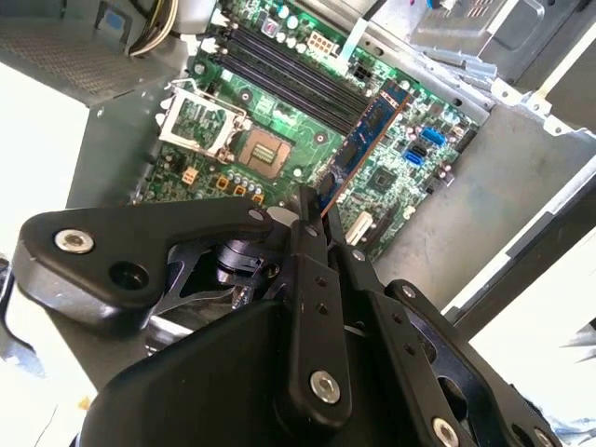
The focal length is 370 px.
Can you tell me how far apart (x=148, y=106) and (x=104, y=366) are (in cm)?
25.4

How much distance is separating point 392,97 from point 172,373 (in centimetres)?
11.3

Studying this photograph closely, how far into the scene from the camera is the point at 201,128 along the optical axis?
0.332 m

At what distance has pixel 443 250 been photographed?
30.5 cm

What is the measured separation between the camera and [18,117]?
0.189 m

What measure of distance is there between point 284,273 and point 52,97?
0.165 metres

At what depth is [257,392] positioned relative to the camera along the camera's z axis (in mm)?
65

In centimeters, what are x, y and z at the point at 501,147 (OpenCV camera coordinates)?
(16.4, -6.0, 29.2)

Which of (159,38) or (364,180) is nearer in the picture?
(159,38)

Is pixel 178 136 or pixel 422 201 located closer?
pixel 178 136

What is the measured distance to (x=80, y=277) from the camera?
64 mm

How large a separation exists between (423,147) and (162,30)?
24.0 cm

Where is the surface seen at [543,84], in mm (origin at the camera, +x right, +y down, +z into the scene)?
(123, -69, 182)

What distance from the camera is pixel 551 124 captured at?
0.185 meters

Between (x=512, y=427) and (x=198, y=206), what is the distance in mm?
91

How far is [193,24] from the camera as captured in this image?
0.984 feet

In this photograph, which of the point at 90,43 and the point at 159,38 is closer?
the point at 90,43

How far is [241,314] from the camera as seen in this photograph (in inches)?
3.18

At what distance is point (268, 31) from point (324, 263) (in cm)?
24.2

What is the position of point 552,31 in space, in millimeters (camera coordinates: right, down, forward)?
(210, -157, 299)

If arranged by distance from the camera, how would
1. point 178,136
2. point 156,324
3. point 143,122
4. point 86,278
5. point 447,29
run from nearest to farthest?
1. point 86,278
2. point 447,29
3. point 156,324
4. point 143,122
5. point 178,136

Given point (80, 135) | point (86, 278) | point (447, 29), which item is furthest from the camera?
point (447, 29)

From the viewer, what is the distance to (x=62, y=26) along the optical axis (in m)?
0.264
